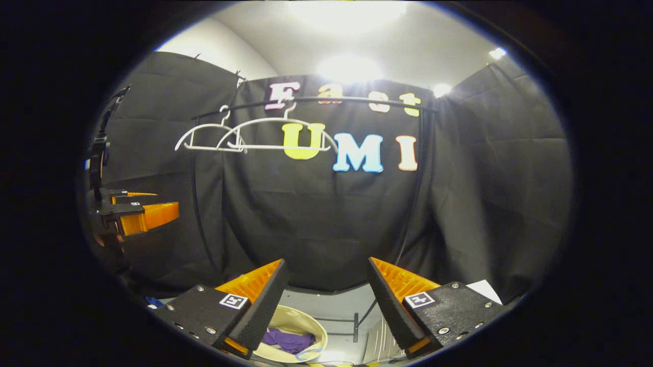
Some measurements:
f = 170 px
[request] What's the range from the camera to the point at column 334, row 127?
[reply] The depth is 1129mm.
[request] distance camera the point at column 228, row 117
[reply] Its depth is about 1057mm.
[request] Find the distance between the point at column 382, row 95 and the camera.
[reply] It's roughly 1102mm from the lens.
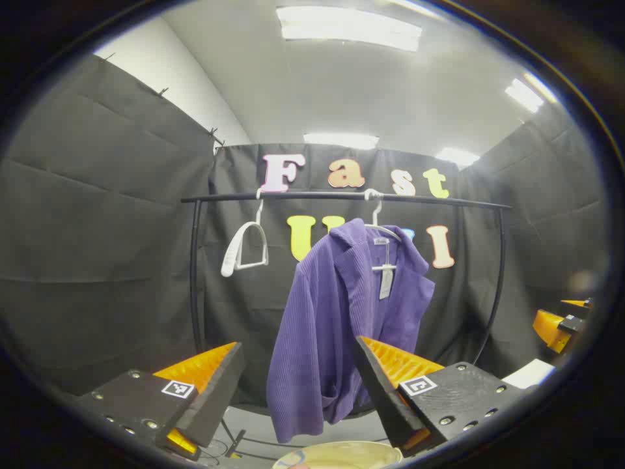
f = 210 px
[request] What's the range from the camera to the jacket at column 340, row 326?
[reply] The depth is 321mm.
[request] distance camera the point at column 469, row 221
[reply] Its depth is about 1142mm.
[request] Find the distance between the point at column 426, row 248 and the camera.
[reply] It's roughly 1168mm from the lens.
